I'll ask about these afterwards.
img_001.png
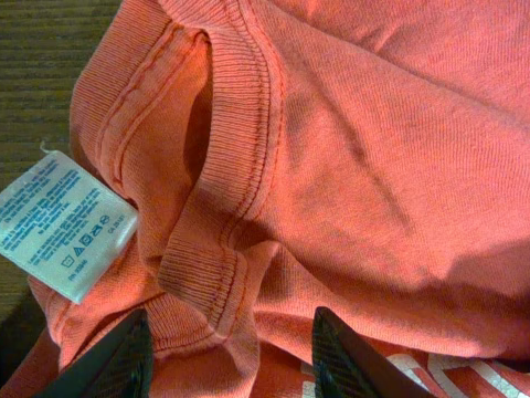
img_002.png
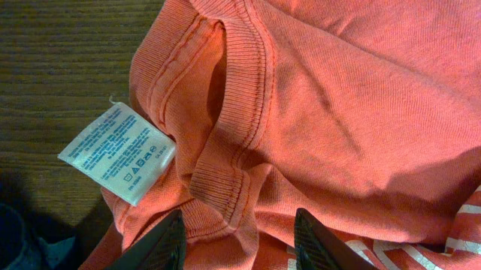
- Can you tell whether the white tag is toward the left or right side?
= left
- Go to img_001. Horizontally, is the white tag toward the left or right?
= left
